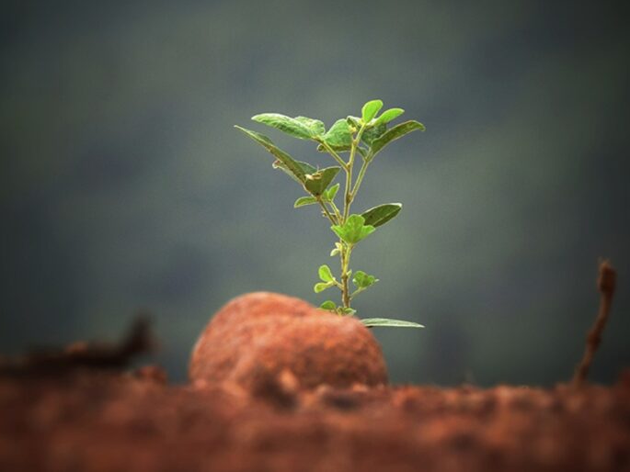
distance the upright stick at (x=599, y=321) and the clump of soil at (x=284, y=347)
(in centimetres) 8.7
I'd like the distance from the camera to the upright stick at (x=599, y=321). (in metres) 0.214
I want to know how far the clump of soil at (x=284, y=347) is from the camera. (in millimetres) 224
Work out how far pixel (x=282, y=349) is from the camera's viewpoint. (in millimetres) 224
